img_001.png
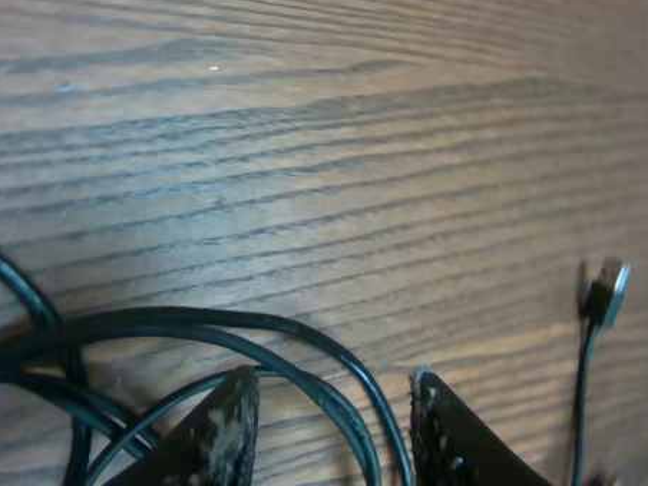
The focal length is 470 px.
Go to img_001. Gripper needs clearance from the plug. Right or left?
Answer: left
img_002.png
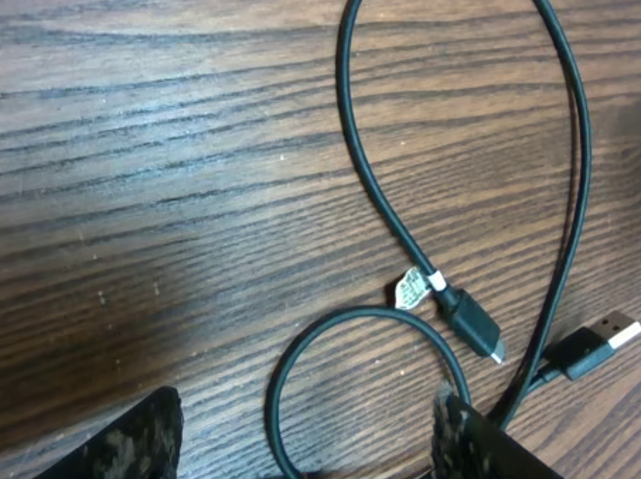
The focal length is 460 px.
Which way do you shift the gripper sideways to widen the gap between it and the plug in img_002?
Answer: left
